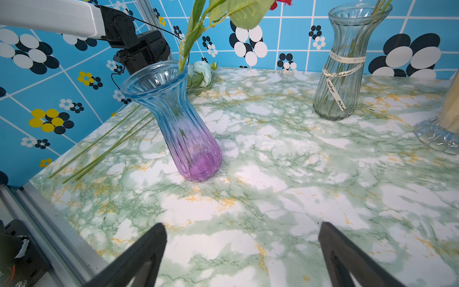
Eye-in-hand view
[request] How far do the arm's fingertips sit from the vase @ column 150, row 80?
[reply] It's 11 inches.
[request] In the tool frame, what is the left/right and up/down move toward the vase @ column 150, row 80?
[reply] The gripper should go 6 inches to the left and 2 inches up.
